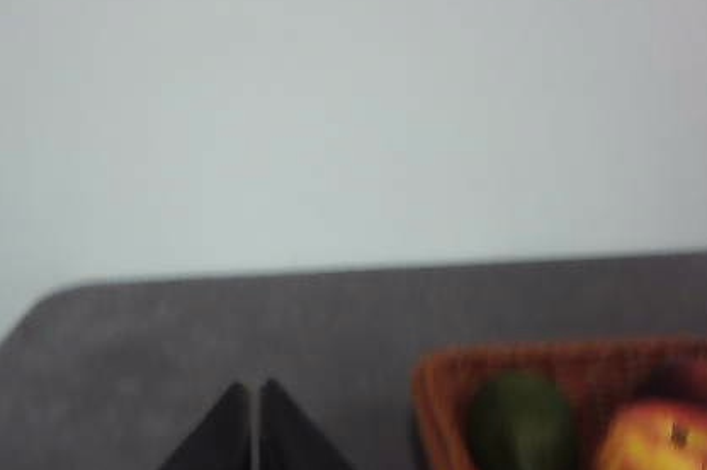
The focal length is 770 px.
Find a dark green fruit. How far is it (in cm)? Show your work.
Pixel: (520, 426)
Opposite edges: (468, 439), (576, 439)
Apparent size = 576 - 468 = 108 px
Real size ≈ 5.4 cm
Depth = focal length × real size / apparent size = 770 × 5.4 / 108 = 38.5 cm
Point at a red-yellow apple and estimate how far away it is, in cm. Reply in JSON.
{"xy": [675, 469], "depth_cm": 33.3}
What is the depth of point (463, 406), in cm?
44.8
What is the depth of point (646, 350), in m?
0.454
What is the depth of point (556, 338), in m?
0.608
